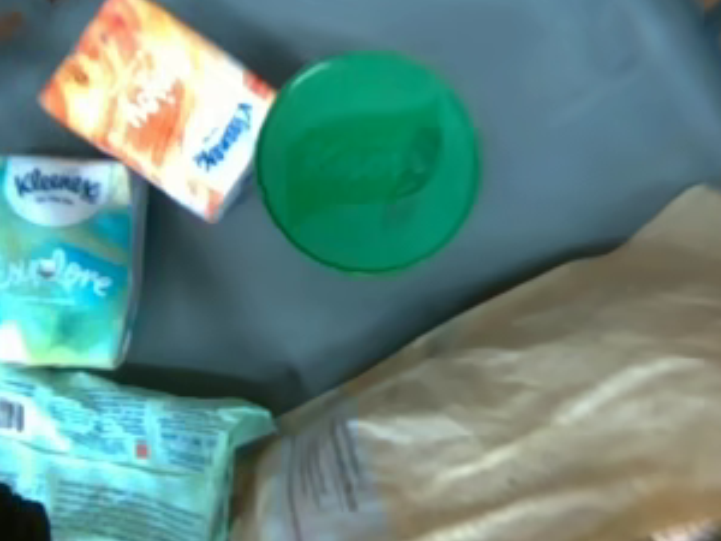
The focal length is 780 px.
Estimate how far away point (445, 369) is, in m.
0.26
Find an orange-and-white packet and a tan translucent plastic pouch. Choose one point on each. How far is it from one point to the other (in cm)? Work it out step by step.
Orange-and-white packet: at (152, 94), depth ≈ 28.1 cm
Tan translucent plastic pouch: at (714, 369), depth ≈ 21.1 cm
Gap in the image plane ≈ 19.6 cm
Depth gap = 28.1 - 21.1 = 7.0 cm
Distance = sqrt(gap in the image plane^2 + depth gap^2) = sqrt(19.6^2 + 7.0^2) = 20.8 cm
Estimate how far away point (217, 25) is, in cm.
31.1
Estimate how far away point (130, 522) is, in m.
0.28
